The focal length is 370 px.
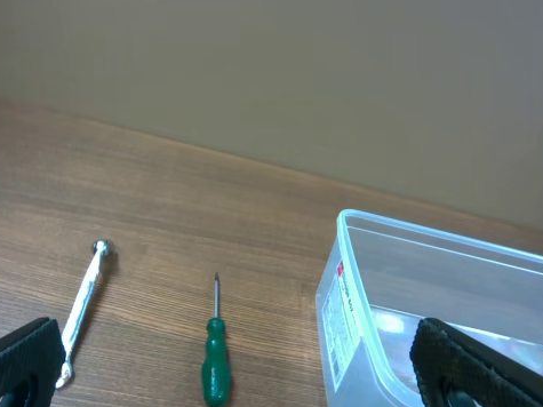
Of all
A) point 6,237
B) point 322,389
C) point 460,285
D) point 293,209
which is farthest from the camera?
point 293,209

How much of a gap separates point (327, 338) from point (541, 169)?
53.1 cm

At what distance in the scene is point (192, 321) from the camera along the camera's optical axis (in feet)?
1.002

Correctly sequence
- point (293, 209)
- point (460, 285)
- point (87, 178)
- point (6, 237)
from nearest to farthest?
point (6, 237) → point (460, 285) → point (87, 178) → point (293, 209)

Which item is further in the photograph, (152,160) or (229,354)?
(152,160)

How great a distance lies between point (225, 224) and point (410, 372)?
23.8cm

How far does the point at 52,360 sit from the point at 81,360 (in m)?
0.194

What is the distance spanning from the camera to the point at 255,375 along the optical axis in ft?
0.920

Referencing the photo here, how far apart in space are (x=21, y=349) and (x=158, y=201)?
0.374 m

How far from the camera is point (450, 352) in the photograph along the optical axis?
0.082 meters

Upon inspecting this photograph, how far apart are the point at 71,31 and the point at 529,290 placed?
2.138 ft

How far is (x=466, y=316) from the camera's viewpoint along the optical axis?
0.387 meters

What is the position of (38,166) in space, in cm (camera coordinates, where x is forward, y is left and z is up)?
(42.9, 28.4, 4.5)

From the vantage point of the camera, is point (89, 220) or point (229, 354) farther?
point (89, 220)

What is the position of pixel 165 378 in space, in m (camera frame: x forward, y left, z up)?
(0.256, 0.075, -0.124)

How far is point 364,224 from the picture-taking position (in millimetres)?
339

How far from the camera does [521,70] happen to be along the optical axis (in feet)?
1.809

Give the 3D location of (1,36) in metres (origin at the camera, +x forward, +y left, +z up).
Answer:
(0.516, 0.401, 0.249)

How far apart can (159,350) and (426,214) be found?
0.494 metres

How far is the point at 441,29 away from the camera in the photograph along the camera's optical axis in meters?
0.524

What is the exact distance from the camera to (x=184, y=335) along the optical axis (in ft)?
0.955

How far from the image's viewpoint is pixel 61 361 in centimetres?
9.2
